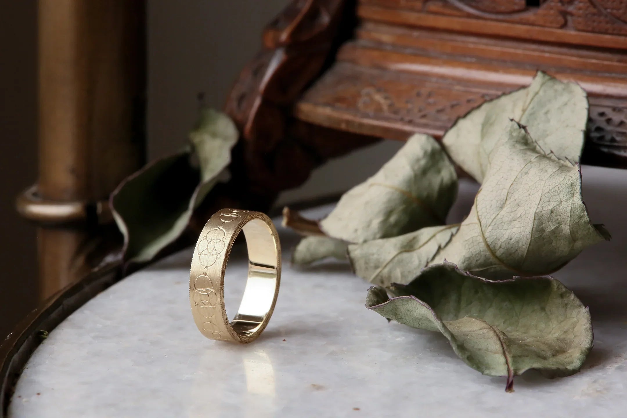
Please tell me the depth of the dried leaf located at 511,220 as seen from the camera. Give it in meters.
0.184
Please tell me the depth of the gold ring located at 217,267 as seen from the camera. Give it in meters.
0.180
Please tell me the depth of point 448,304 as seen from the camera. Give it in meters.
0.186
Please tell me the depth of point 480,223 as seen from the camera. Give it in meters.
0.187
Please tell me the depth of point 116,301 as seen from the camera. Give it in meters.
0.205
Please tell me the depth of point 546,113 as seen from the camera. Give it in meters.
0.198
